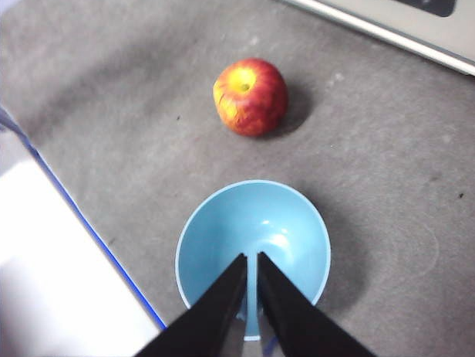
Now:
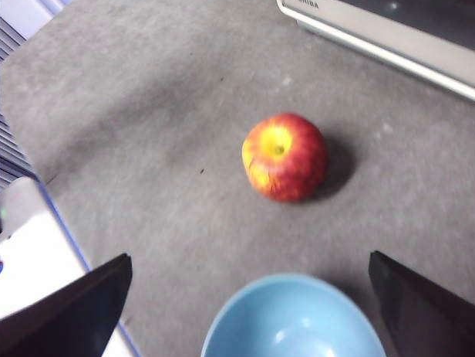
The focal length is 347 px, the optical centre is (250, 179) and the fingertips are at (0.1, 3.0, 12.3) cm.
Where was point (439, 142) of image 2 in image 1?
[380, 86]
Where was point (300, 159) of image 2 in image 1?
[262, 92]
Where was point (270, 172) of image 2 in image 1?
[237, 104]
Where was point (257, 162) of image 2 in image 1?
[226, 96]
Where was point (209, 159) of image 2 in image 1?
[184, 108]
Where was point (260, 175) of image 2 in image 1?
[228, 107]
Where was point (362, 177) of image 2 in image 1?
[317, 116]
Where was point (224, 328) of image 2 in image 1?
[199, 224]
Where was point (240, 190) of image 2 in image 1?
[212, 132]
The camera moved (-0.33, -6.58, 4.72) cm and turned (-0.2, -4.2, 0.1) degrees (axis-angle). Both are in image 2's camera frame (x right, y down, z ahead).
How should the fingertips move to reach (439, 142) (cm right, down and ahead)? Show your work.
Same point in image 1: (380, 86)
Lens distortion: small
Without the rotation = (380, 86) rotated by (0.2, 4.2, -0.1) degrees = (410, 82)
Disparity in y = 82 − 142 = -60 px
Pixels from centre = 82 − 179 = -97 px
Depth = (focal length × move down − pixels from centre × move ahead) / disparity = (347 × (-6.58) − (-97) × 4.72) / (-60) = (-2283.26 − (-457.84)) / (-60) = -1825.42 / (-60) = 30.4 cm
Right of the camera ≈ 16.4 cm
Down from the camera ≈ -3.2 cm
Offset = (right, down, depth) − fingertips = (16.4, -3.2, 30.4) − (0.1, 3.0, 12.3) = (16.3, -6.2, 18.1) cm
Between the fingers? no
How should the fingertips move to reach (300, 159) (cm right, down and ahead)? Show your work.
Same point in image 1: (262, 92)
Lens distortion: small
Without the rotation = (262, 92) rotated by (0.2, 4.2, -0.1) degrees = (287, 90)
Disparity in y = 90 − 159 = -69 px
Pixels from centre = 90 − 179 = -89 px
Depth = (focal length × move down − pixels from centre × move ahead) / disparity = (347 × (-6.58) − (-89) × 4.72) / (-69) = (-2283.26 − (-420.08)) / (-69) = -1863.18 / (-69) = 27.0 cm
Right of the camera = (x − centre x) × depth / focal length = (300 − 250) × 27.0 / 347 = 3.9 cm
Down from the camera = (y − centre y) × depth / focal length = (159 − 179) × 27.0 / 347 = -1.6 cm
Offset = (right, down, depth) − fingertips = (3.9, -1.6, 27.0) − (0.1, 3.0, 12.3) = (3.8, -4.6, 14.7) cm
Between the fingers? no
